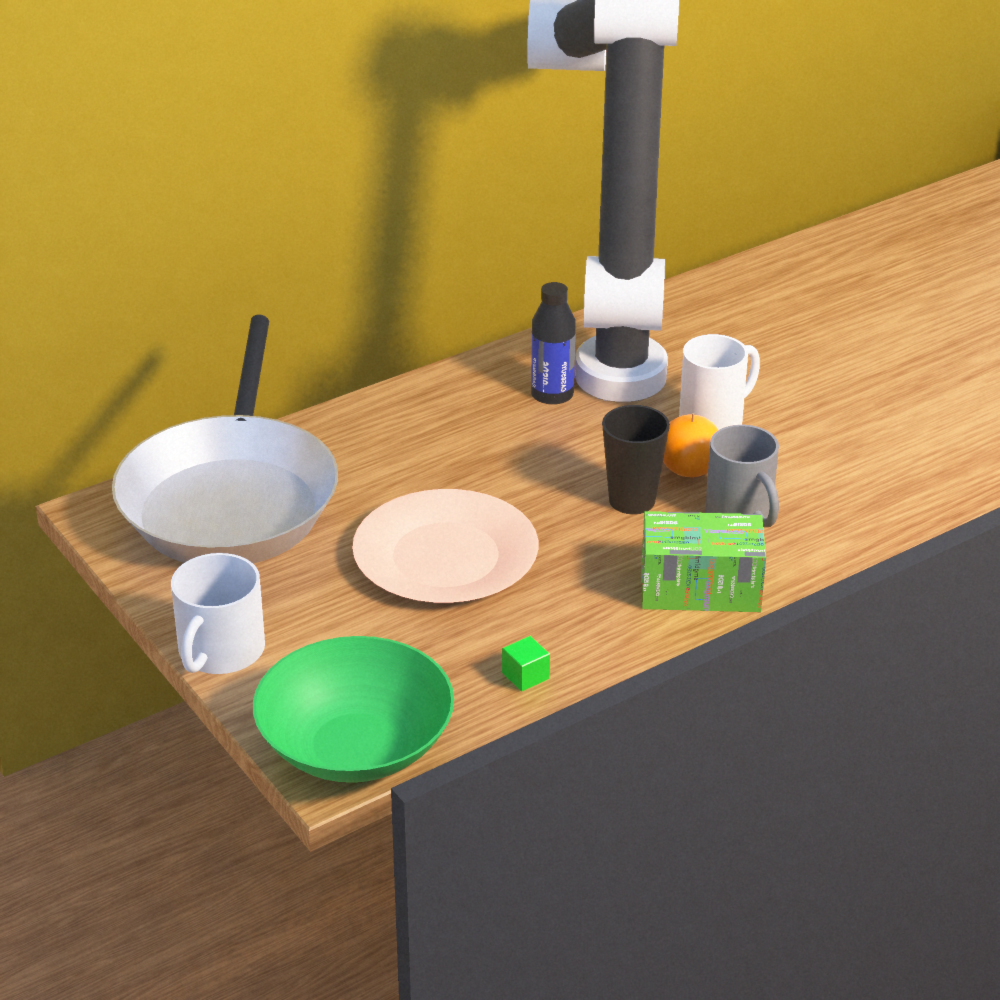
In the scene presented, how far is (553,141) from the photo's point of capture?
2.84 meters

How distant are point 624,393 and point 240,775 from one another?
0.79 meters

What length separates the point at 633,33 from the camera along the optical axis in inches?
90.14

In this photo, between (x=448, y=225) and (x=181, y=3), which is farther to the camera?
(x=448, y=225)

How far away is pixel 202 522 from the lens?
2284 millimetres

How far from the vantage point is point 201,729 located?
115.12 inches

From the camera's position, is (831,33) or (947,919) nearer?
(947,919)

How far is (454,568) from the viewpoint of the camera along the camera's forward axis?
2221mm

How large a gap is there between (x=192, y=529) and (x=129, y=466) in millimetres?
105

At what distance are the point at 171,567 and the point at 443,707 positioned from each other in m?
0.39

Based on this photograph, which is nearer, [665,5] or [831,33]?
[665,5]

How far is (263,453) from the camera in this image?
7.784 ft

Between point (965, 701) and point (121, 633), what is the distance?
121.2 centimetres

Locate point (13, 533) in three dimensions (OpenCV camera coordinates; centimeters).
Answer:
(-60.4, 4.2, 265.4)

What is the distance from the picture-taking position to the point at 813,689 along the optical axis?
76.14 inches

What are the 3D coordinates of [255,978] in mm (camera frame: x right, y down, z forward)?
(-294, 575, 2571)

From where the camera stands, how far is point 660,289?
2405 millimetres
